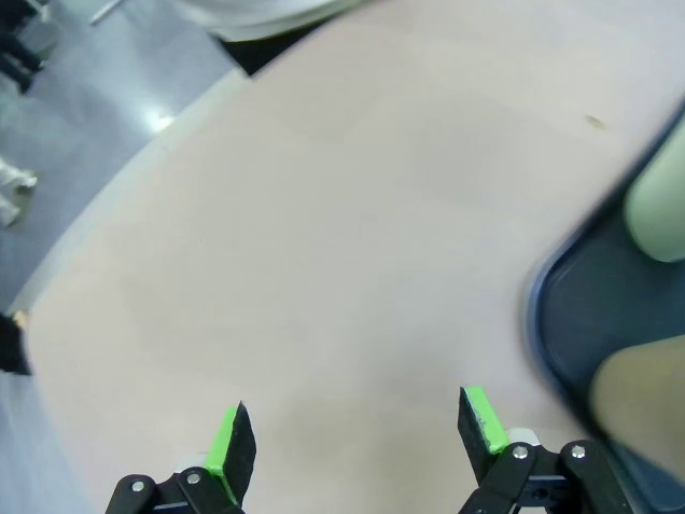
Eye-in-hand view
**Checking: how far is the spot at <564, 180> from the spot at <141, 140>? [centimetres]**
177.4

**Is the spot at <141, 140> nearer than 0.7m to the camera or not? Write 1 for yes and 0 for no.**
0

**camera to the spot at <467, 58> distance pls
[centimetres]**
29.1

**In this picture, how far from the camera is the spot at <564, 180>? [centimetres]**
25.2

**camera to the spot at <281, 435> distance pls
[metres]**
0.260

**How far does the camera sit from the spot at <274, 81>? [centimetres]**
32.8

